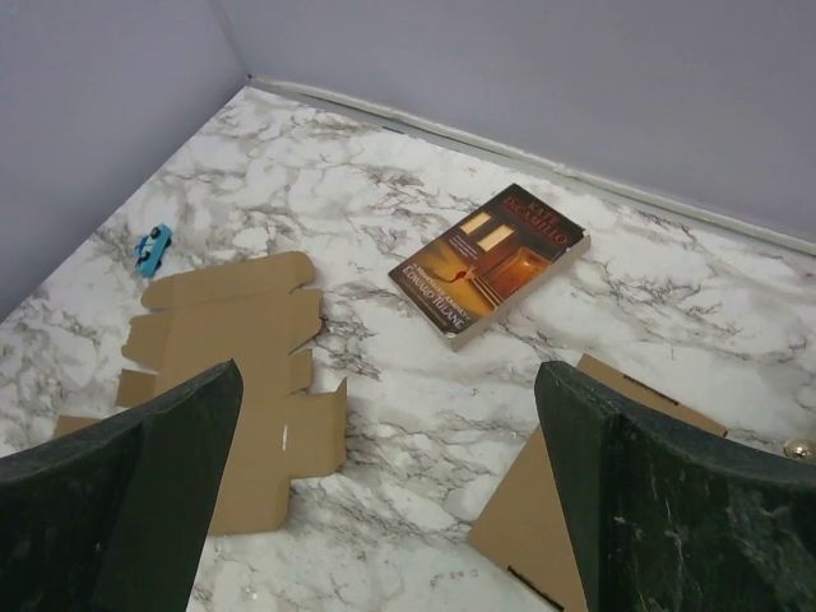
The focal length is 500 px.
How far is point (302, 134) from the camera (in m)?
0.781
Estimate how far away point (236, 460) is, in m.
0.529
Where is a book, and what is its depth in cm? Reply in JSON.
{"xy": [514, 242], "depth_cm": 57.3}
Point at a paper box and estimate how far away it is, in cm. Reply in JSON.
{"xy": [519, 532], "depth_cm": 41.3}
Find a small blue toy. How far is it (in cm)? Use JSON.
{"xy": [148, 251], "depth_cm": 69.5}
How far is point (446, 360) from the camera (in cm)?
53.9
